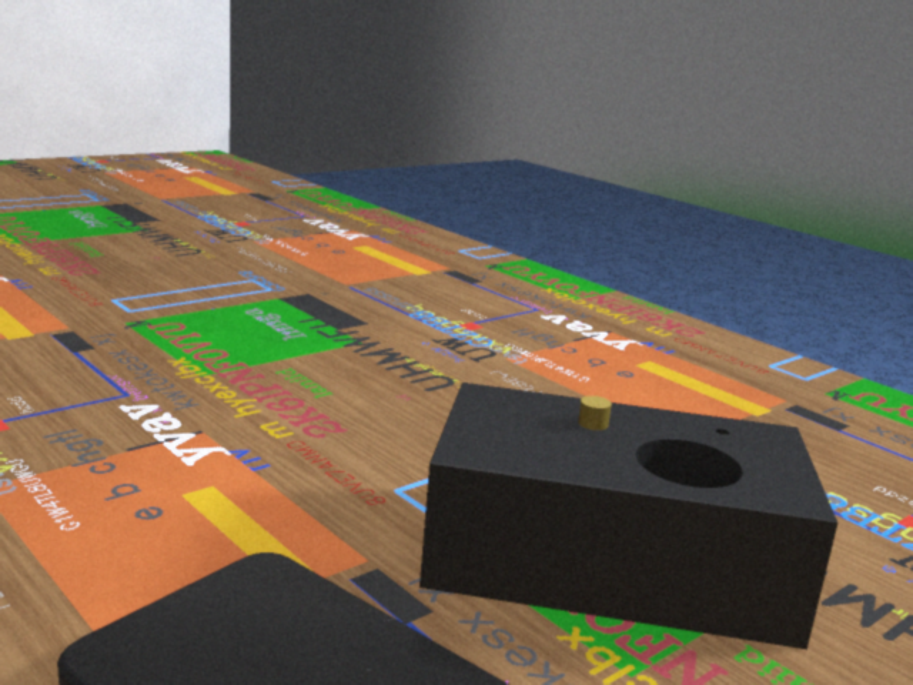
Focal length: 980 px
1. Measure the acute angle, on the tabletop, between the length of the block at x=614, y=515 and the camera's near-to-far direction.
83°.
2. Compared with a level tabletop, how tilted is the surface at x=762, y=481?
0°.
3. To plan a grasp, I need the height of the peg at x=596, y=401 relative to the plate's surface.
0.8 centimetres.
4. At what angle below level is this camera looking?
20°.
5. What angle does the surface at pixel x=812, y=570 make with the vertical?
0°.
